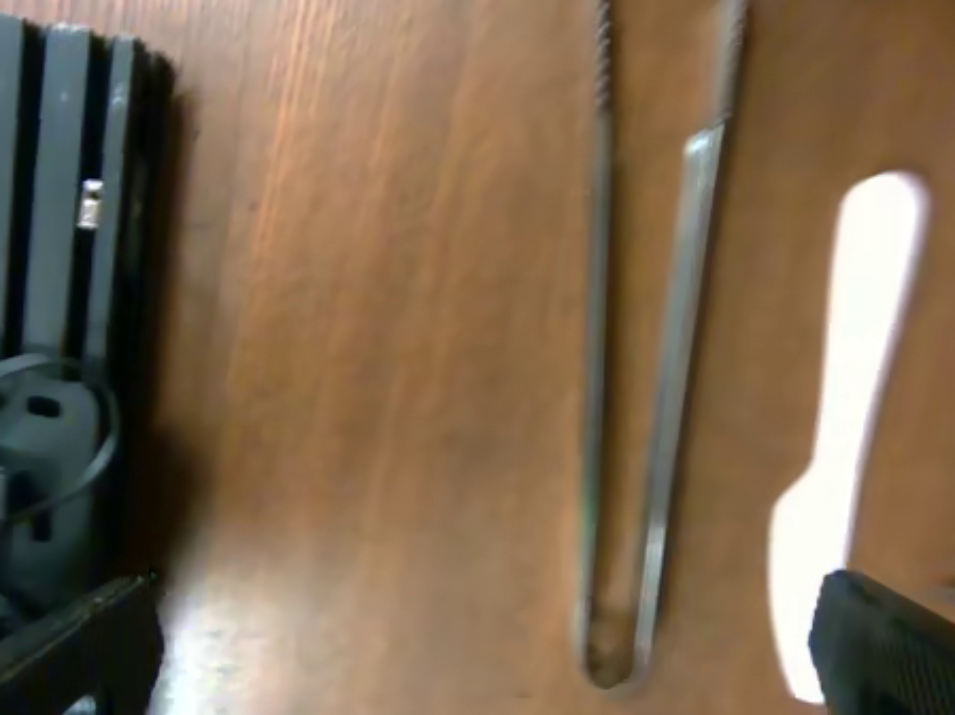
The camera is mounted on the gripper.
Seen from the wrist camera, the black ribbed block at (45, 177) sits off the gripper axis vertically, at 3.3 cm up.
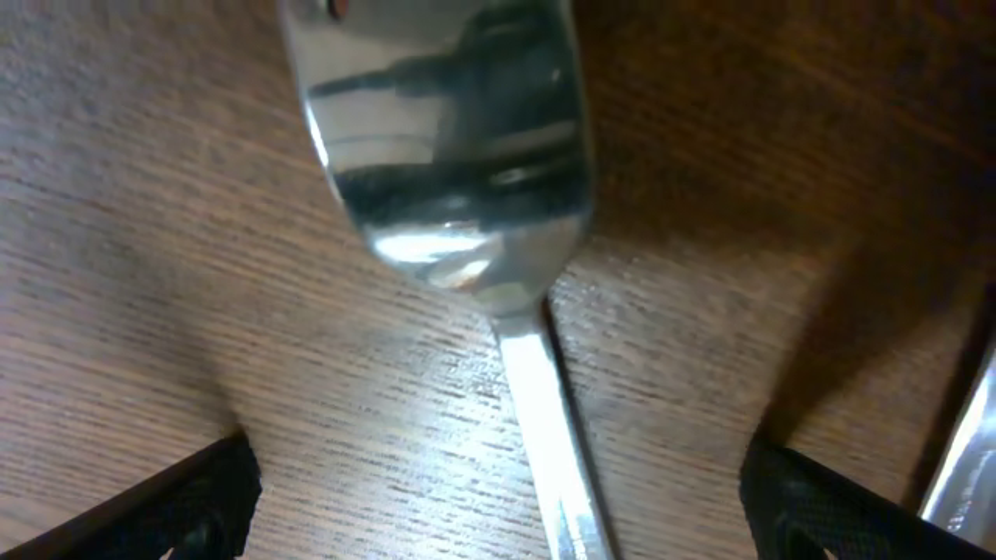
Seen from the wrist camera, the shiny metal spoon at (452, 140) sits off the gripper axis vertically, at 6.1 cm up.
